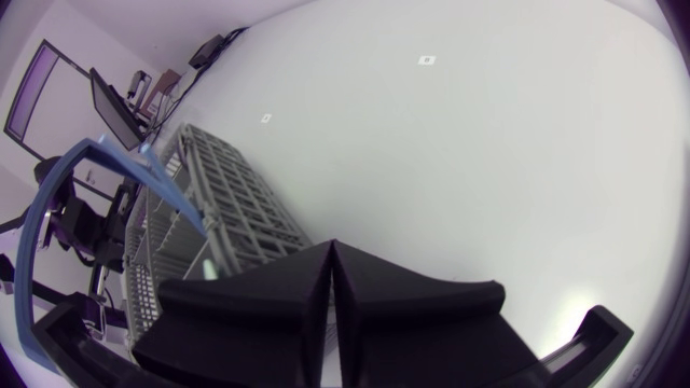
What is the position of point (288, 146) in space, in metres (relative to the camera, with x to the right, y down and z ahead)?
(-0.056, -0.043, 0.289)

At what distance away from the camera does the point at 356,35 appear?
12.79 inches

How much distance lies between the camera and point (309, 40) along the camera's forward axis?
1.296 ft

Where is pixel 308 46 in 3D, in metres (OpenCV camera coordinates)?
(-0.046, -0.238, 0.385)

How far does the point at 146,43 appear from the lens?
1.244m

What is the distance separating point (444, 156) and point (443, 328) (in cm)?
16.4

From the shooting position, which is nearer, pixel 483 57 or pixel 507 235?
pixel 507 235

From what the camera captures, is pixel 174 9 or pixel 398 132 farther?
pixel 174 9

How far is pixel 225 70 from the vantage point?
0.608 m

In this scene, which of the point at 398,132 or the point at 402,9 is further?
the point at 402,9

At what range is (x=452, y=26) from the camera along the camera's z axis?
234 mm

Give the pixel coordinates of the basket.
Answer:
[210, 229]

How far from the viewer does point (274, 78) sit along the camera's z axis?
39.6cm

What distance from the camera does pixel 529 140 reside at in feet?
0.478

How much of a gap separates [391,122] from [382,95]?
0.134ft

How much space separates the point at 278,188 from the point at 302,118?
9.5cm

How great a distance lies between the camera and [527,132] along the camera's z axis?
149 mm

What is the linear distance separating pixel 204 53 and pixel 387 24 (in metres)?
0.802
